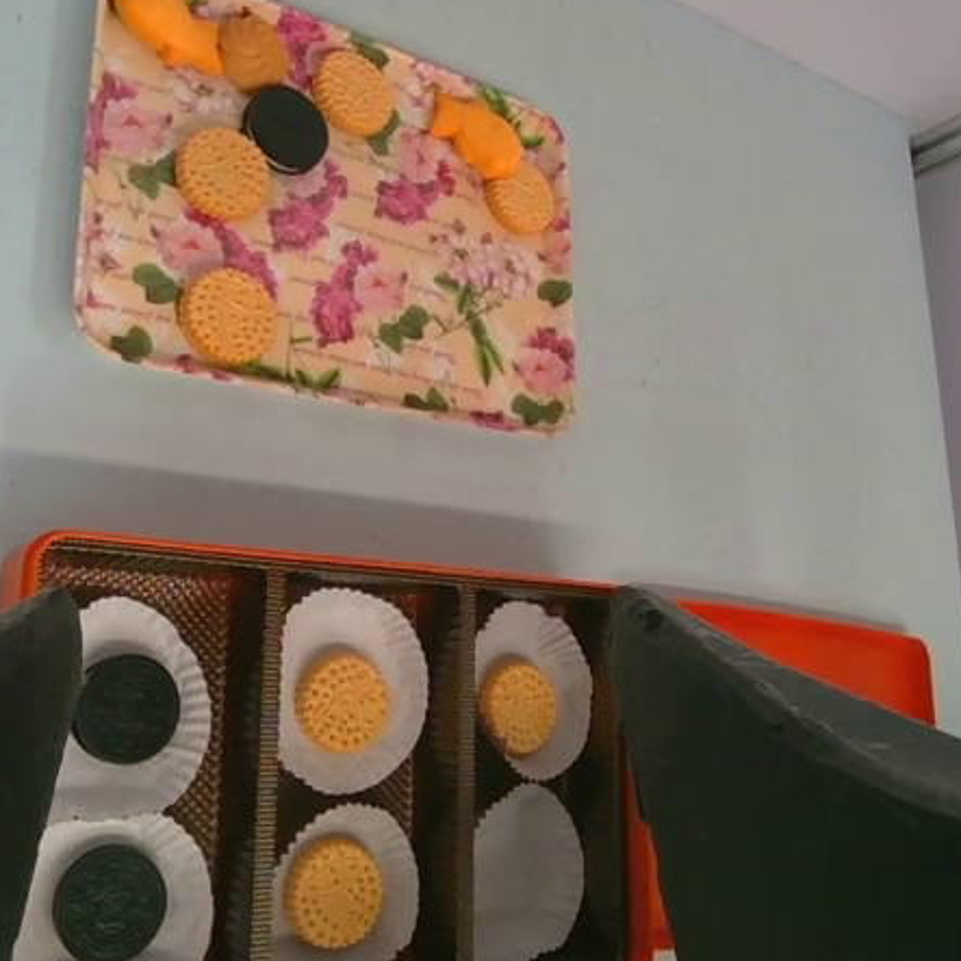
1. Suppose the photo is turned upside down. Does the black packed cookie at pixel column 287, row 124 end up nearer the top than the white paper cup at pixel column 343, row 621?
no
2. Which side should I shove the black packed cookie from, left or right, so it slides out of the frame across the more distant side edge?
left
